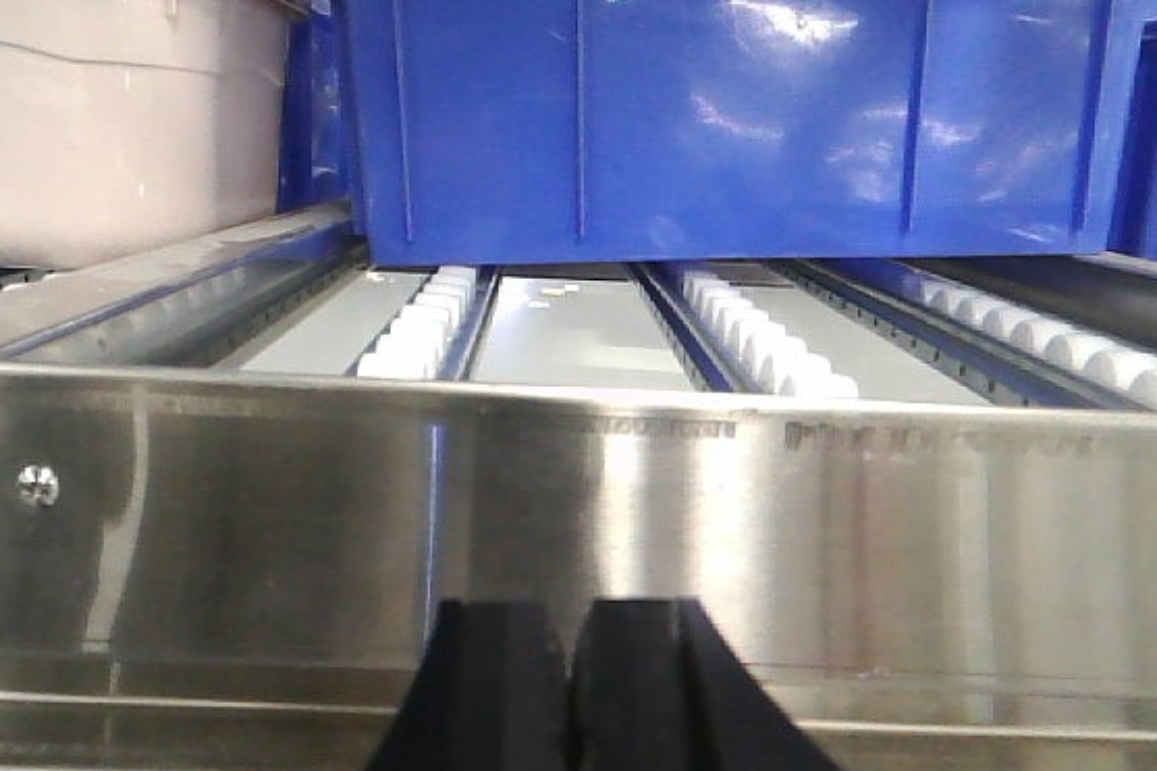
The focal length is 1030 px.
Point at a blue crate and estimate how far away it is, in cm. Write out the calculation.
Pixel: (728, 100)
Edges: (346, 105), (1133, 90)
Span in the image = sqrt((1133 - 346)^2 + (105 - 90)^2) = 787 px
Actual span ≈ 43.4 cm
Depth = focal length * actual span / span in the image = 1030 * 43.4 / 787 = 56.8 cm
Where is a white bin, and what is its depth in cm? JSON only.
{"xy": [94, 113], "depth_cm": 45.5}
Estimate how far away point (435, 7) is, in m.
0.554
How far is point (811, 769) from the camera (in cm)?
8.0
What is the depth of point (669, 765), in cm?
8.5
